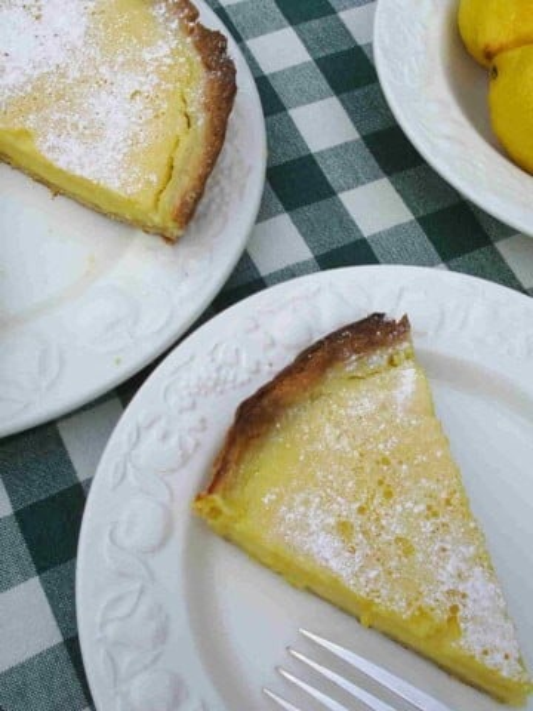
Question: From the image, estimate how long the browned tart crust at (301, 382) really is. Answer in mm. Leave out the unit.
Answer: 90

Question: How far into the scene is the browned tart crust at (301, 382), counting from the camera? Answer in mm. Leave out the unit.
Answer: 492

